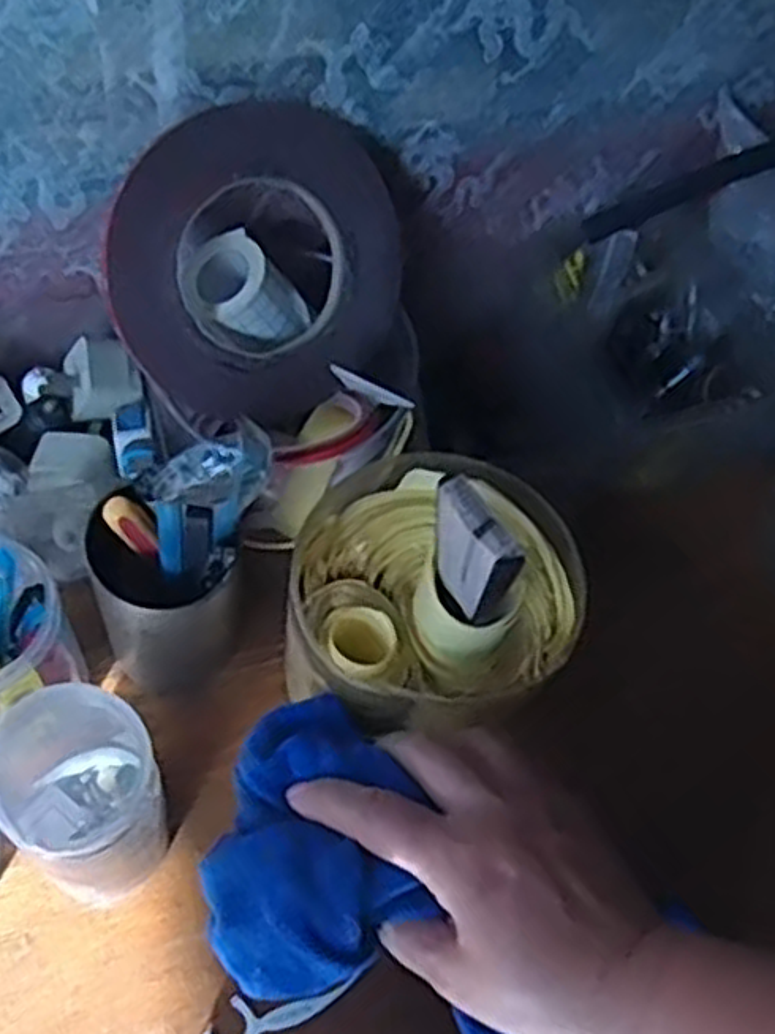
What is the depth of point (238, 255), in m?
0.450
